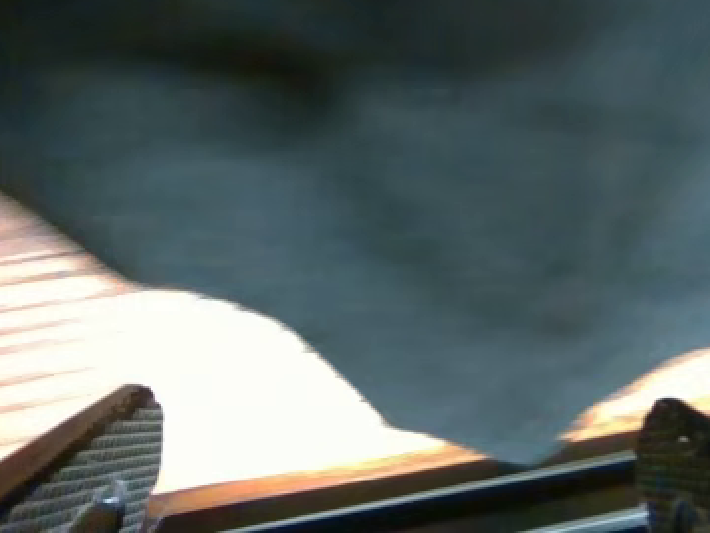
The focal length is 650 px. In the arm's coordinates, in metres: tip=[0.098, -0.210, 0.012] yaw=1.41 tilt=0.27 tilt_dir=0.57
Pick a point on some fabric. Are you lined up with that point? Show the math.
Fabric: at (514, 102)
Spot straight below the gripper: (381, 326)
Error right in the image ~ 0.020 m
Error up in the image ~ 0.041 m
Image right, in the arm's axes = (cos(yaw), sin(yaw)) = (cos(1.41), sin(1.41)) = (0.160, 0.987)
Image up, in the arm's axes = (-sin(yaw), cos(yaw)) = (-0.987, 0.160)
Move = error right * image right + error up * image up = 0.020 * (0.160, 0.987) + 0.041 * (-0.987, 0.160) = (-0.037, 0.026) m
Goal = tip + move = (0.098, -0.210) + (-0.037, 0.026) = (0.061, -0.184) m
Length of the move = sqrt((-0.037)**2 + 0.026**2) = 0.045 m
Lined up (within 0.02 m)? 0.045 >= 0.02, so no
